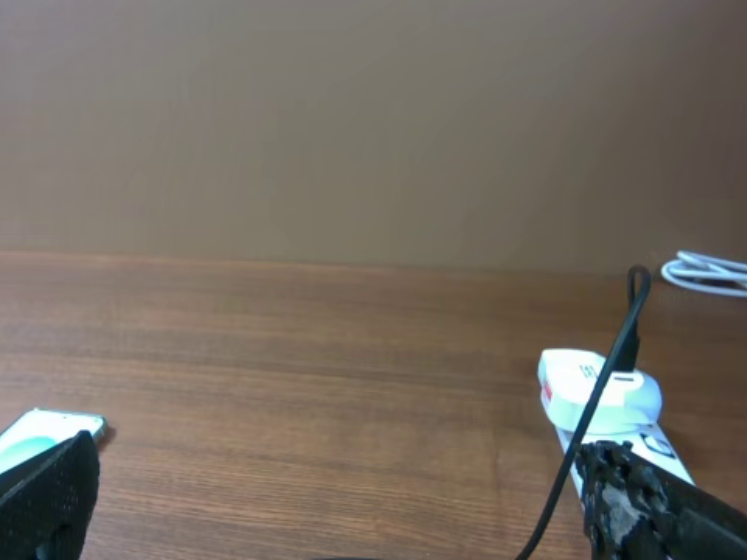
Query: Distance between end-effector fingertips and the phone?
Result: 0.351 m
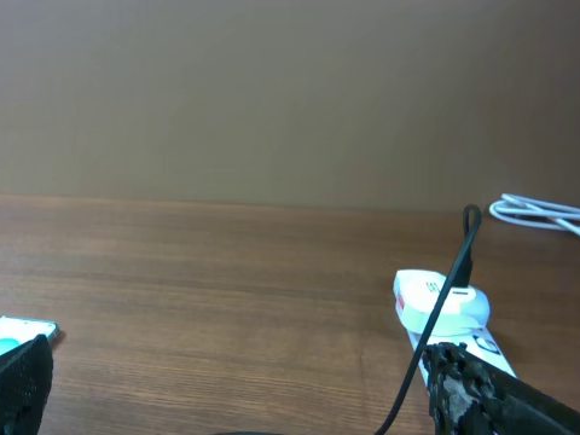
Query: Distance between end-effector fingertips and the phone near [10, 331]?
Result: 0.347 m
